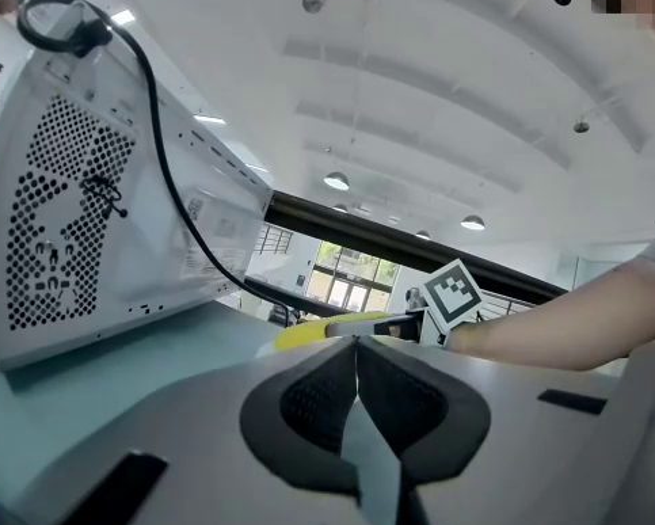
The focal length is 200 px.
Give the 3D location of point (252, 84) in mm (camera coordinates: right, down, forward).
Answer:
(-1193, -2575, 2323)

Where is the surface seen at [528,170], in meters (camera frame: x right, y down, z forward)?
(3.853, -1.695, 2.597)

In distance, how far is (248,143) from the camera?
3.162 meters

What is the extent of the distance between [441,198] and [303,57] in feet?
15.022

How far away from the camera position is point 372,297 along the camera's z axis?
22.600 feet

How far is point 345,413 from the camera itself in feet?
0.317

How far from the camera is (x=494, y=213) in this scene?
4404 mm

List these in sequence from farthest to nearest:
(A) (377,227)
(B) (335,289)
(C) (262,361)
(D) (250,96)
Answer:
(B) (335,289) → (D) (250,96) → (A) (377,227) → (C) (262,361)

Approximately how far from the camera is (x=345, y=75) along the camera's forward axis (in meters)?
2.482

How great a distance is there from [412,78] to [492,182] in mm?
2916

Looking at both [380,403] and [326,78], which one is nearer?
[380,403]

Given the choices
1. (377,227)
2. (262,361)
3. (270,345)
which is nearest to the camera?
(262,361)

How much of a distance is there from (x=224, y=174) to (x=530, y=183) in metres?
5.256

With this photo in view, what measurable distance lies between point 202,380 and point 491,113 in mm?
3955

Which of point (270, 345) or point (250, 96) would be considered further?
point (250, 96)

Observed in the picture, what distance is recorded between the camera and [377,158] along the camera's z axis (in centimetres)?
431.3

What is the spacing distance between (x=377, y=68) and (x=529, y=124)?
2566 mm

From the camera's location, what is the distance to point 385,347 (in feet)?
0.311

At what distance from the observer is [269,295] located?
0.490 metres

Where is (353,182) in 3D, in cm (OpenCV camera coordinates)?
(73.9, -237.1, 571.4)

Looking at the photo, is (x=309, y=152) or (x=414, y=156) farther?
(x=309, y=152)

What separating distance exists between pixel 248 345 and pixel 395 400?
0.851ft

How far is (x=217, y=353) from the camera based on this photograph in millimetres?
242
